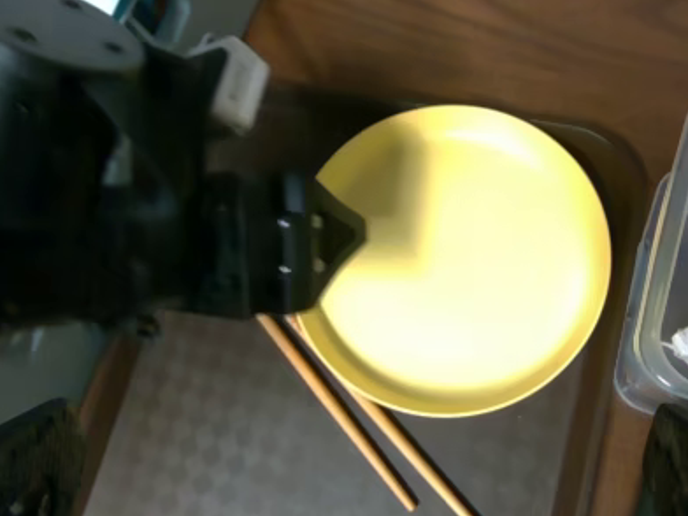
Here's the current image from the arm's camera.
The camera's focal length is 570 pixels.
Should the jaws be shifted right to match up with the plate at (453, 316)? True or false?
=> True.
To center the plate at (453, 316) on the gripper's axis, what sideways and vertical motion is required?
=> 2.2 inches right, 4.3 inches down.
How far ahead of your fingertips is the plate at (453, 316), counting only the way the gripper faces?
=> Approximately 8.6 inches.
